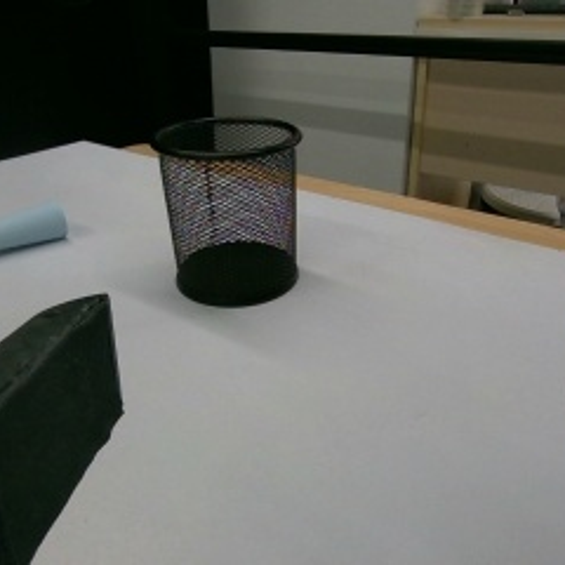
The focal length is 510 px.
Query: Which side of the handle, right or left, should a spoon go if it must sit between the handle and the cup in the picture?
Result: Right
Query: If the cup were pushed straight toward the handle, which way would it move from the camera's view, right or left?
Result: Left
